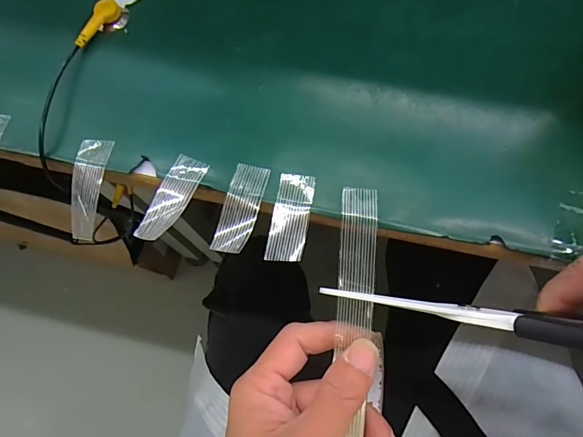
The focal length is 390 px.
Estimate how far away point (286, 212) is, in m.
0.21
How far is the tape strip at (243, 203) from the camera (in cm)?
21.7
